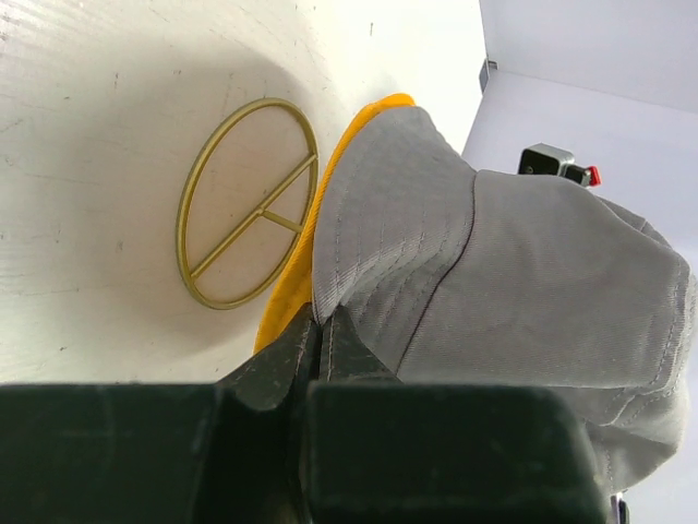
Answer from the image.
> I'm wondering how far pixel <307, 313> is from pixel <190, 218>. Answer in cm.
Somewhere around 13.7 cm.
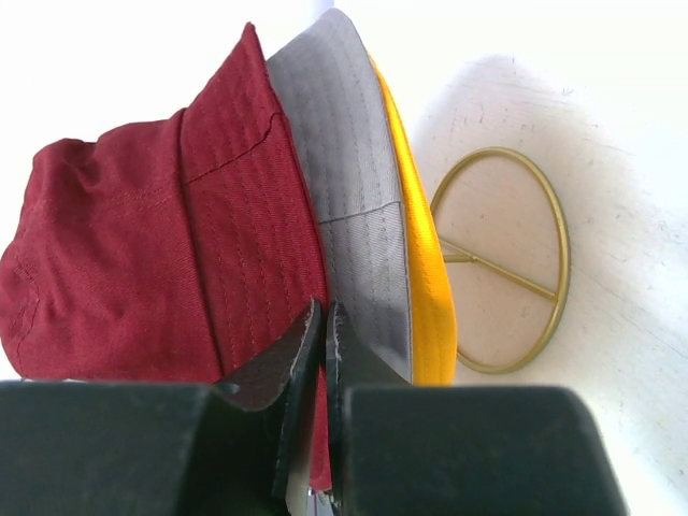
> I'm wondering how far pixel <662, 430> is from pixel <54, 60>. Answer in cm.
Somewhere around 72.0 cm.
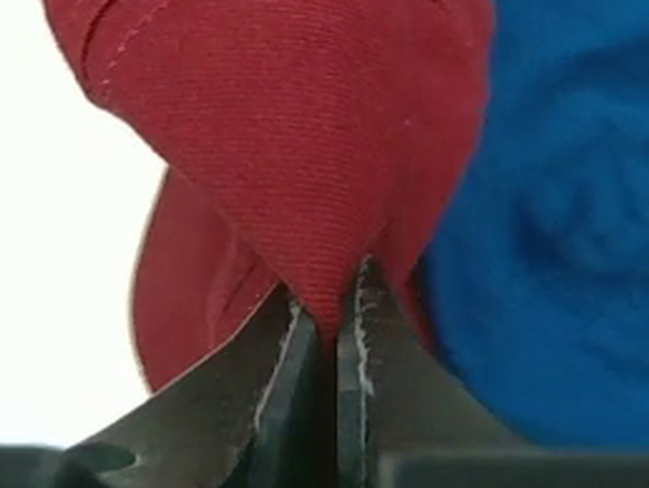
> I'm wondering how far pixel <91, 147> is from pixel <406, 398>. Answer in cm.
Somewhere around 37.4 cm.
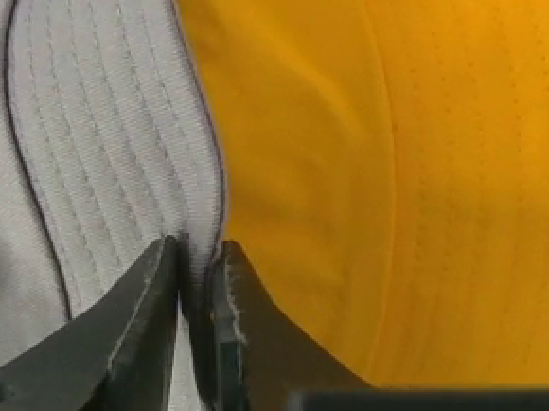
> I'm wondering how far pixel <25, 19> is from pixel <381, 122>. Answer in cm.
Somewhere around 7.9 cm.
